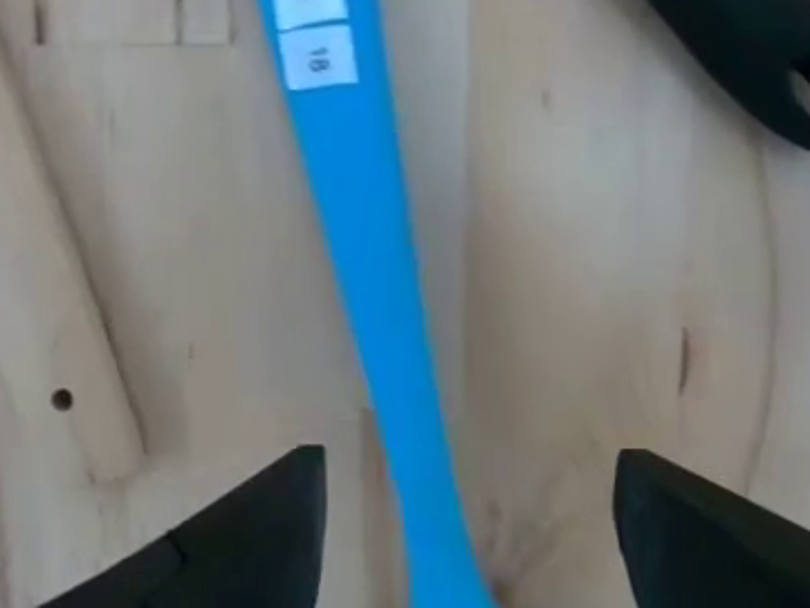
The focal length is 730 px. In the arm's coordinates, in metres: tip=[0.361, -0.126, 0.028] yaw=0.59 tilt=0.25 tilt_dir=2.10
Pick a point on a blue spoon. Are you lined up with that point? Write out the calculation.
Blue spoon: pixel (371, 330)
Where the gripper would land: (453, 420)
Offset right in the picture: about -0.016 m
Offset up in the picture: about 0.019 m
Picture right, in the arm's axes = (cos(yaw), sin(yaw)) = (cos(0.59), sin(0.59)) = (0.831, 0.556)
Picture up, in the arm's axes = (-sin(yaw), cos(yaw)) = (-0.556, 0.831)
Move = offset right * picture right + offset up * picture up = -0.016 * (0.831, 0.556) + 0.019 * (-0.556, 0.831) = (-0.024, 0.007) m
Target = tip + move = (0.361, -0.126) + (-0.024, 0.007) = (0.337, -0.119) m
Distance to move = sqrt((-0.024)^2 + 0.007^2) = 0.025 m
Lined up (within 0.02 m)? 0.025 >= 0.02, so no
